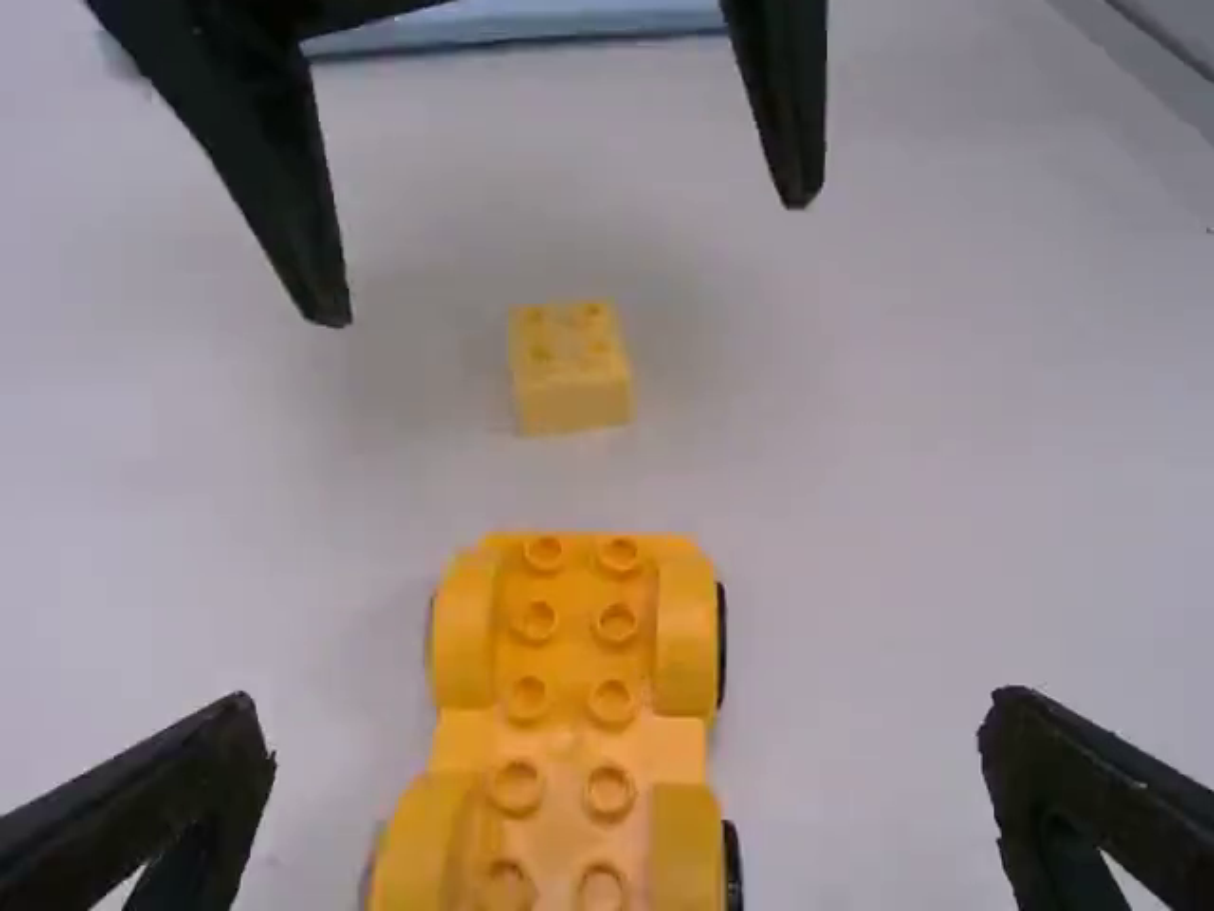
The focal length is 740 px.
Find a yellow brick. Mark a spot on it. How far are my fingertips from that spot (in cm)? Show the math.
Where the fingertips would meet: at (627, 731), depth ~ 9.5 cm
Yellow brick: at (571, 371), depth ~ 20.4 cm
Ahead = object depth - fingertip depth = 20.4 - 9.5 = 10.9 cm
Right of the fingertips ~ -1.5 cm
Down from the fingertips ~ -6.0 cm
Distance = sqrt(ahead**2 + right**2 + down**2) = sqrt(10.9**2 + (-1.5)**2 + (-6.0)**2) = 12.5 cm
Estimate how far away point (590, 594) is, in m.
0.15
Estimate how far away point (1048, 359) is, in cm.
22.8
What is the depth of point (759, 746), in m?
0.16
